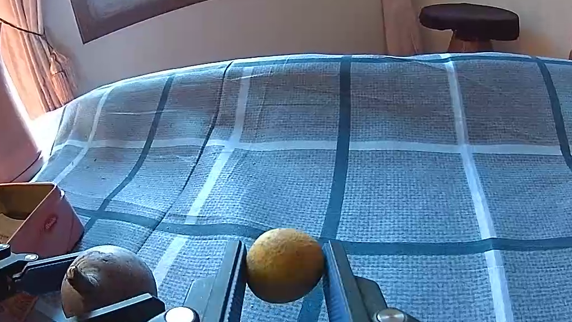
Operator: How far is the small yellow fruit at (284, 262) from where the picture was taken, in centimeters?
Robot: 10.5
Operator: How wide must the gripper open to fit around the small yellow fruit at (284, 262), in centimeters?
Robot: 2.5
